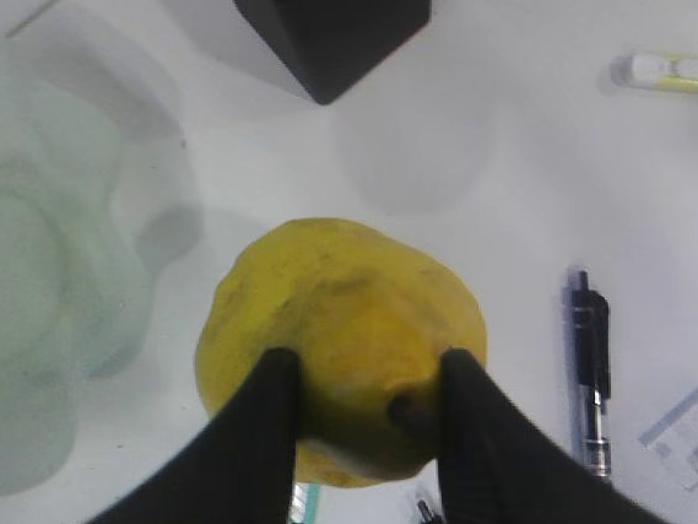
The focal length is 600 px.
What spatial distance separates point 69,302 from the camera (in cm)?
30.7

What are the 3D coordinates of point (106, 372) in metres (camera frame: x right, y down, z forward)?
(-0.120, 0.054, 0.304)

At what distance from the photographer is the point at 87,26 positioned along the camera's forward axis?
0.322 m

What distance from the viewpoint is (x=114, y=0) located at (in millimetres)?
323

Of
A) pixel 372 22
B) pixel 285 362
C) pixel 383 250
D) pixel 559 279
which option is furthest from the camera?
pixel 559 279

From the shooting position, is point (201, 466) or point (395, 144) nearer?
point (201, 466)

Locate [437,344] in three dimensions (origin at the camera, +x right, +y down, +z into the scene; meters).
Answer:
(0.016, 0.015, 0.113)

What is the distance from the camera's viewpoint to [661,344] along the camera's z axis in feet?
0.920

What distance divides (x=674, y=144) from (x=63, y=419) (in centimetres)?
32.5

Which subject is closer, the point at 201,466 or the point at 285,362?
the point at 201,466

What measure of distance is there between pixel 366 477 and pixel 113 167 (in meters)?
0.237

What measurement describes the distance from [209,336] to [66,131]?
7.84 inches

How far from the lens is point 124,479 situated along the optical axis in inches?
11.78

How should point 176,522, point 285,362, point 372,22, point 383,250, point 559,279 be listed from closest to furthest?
point 176,522
point 285,362
point 383,250
point 372,22
point 559,279

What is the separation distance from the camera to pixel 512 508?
7.0 centimetres

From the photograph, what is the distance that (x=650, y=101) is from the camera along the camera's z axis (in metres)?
0.290

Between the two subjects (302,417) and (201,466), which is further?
(302,417)

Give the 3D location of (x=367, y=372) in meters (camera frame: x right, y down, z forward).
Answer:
(0.003, 0.019, 0.106)

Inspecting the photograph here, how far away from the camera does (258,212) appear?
30.5 centimetres

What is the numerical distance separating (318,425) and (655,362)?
0.735 ft

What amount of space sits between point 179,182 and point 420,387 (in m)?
0.235

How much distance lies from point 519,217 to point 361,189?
7.9 centimetres

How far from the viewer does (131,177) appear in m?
0.312
